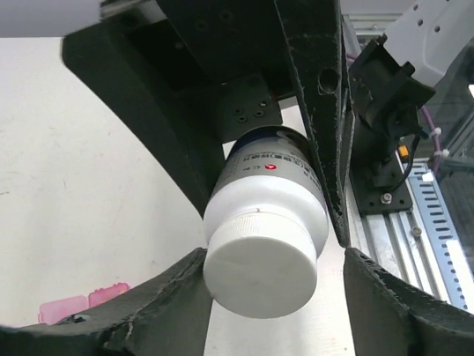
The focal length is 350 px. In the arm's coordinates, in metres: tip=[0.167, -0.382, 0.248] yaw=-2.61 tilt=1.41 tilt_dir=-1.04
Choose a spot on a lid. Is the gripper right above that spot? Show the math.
Lid: at (260, 262)
Going straight down, the gripper lands at: (279, 256)
Error right in the picture ≈ -0.008 m
Error up in the picture ≈ -0.017 m
Picture right, in the arm's axes = (cos(yaw), sin(yaw)) = (cos(-2.61), sin(-2.61)) = (-0.862, -0.507)
Picture up, in the arm's axes = (-sin(yaw), cos(yaw)) = (0.507, -0.862)
Move = error right * picture right + error up * picture up = -0.008 * (-0.862, -0.507) + (-0.017) * (0.507, -0.862) = (-0.002, 0.019) m
Target = tip + move = (0.167, -0.382) + (-0.002, 0.019) = (0.165, -0.363) m
Distance to move = sqrt((-0.002)^2 + 0.019^2) = 0.019 m
Lined up (within 0.02 m)? 0.019 < 0.02, so yes
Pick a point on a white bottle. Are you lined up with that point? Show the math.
White bottle: at (266, 219)
Going straight down, the gripper lands at: (279, 256)
Error right in the picture ≈ -0.006 m
Error up in the picture ≈ -0.003 m
Picture right, in the arm's axes = (cos(yaw), sin(yaw)) = (cos(-2.61), sin(-2.61)) = (-0.862, -0.507)
Picture up, in the arm's axes = (-sin(yaw), cos(yaw)) = (0.507, -0.862)
Move = error right * picture right + error up * picture up = -0.006 * (-0.862, -0.507) + (-0.003) * (0.507, -0.862) = (0.004, 0.006) m
Target = tip + move = (0.167, -0.382) + (0.004, 0.006) = (0.171, -0.376) m
Distance to move = sqrt(0.004^2 + 0.006^2) = 0.007 m
Lined up (within 0.02 m)? 0.007 < 0.02, so yes
